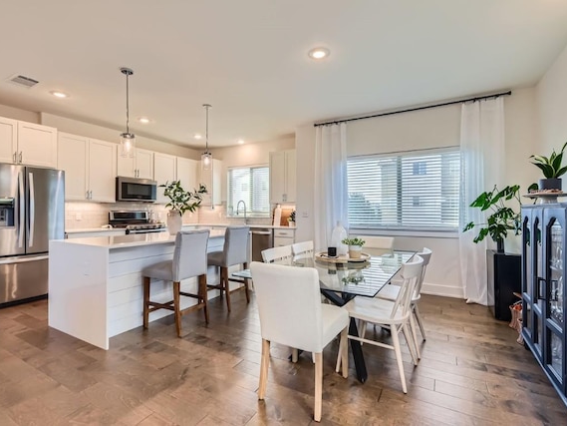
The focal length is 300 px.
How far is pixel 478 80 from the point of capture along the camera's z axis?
11.5ft

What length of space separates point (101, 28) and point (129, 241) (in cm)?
182

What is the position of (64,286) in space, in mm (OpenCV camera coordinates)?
(-2112, 710, 2881)

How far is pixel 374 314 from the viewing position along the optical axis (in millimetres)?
2144

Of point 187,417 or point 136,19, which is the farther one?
point 136,19

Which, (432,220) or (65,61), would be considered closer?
(65,61)

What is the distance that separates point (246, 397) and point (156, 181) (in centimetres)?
475

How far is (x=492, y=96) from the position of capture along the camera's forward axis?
3874 millimetres

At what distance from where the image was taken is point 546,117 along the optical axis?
3.39m

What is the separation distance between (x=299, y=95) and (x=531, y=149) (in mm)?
2902

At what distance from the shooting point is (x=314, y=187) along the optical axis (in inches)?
199

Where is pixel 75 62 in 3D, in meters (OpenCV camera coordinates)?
(-2.05, -1.48, 2.95)

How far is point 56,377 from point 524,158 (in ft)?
17.1

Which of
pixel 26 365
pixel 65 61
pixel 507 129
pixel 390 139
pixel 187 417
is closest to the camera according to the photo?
pixel 187 417

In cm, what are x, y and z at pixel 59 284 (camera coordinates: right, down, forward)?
(-219, 70, 292)

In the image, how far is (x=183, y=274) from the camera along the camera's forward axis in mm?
2908

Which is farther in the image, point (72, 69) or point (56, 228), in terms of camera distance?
point (56, 228)

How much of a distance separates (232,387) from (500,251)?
3168 millimetres

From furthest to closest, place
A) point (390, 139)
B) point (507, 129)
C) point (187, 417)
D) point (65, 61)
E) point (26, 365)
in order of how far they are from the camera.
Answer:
point (390, 139), point (507, 129), point (65, 61), point (26, 365), point (187, 417)

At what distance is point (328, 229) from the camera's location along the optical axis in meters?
4.83

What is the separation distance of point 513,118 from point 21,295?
6467mm

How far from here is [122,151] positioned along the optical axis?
3149 millimetres

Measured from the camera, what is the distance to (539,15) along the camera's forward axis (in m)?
2.37
